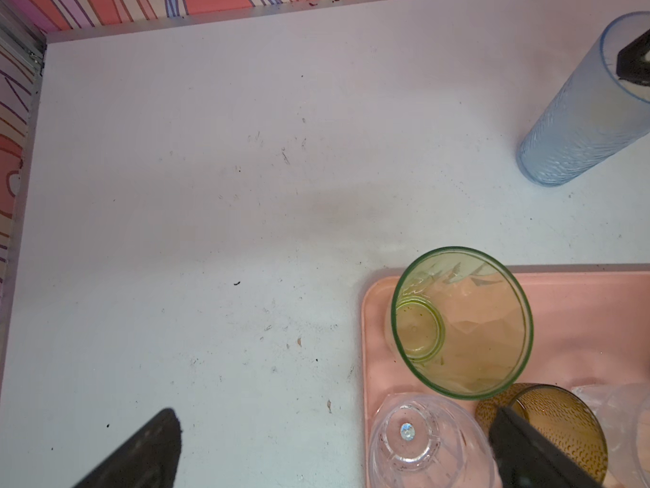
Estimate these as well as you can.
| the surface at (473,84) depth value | 397 mm |
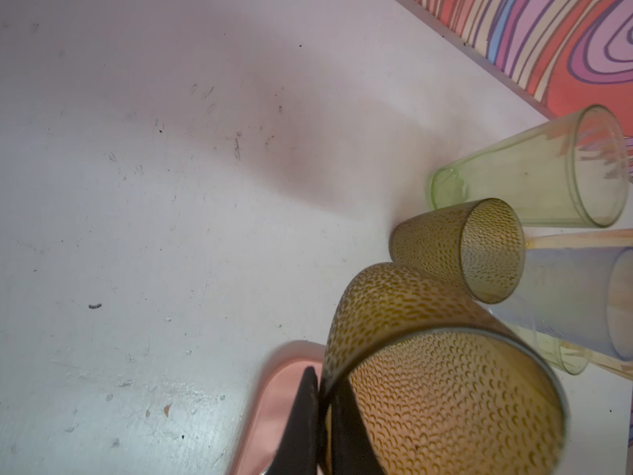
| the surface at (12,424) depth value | 173 mm |
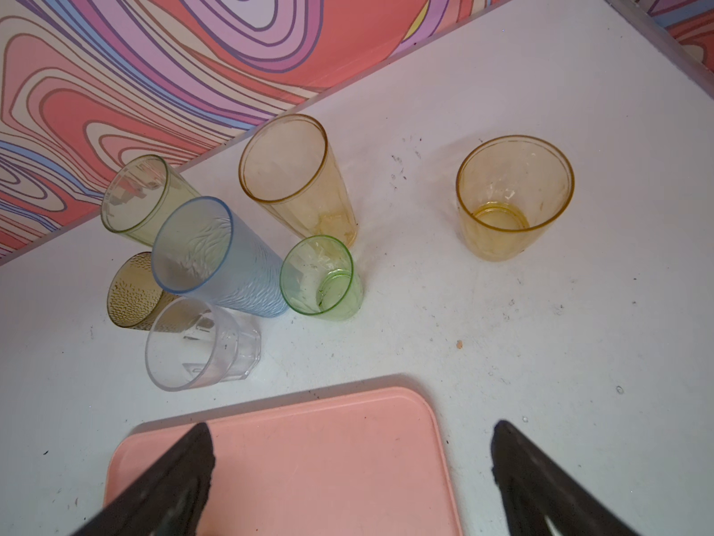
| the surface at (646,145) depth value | 312 mm |
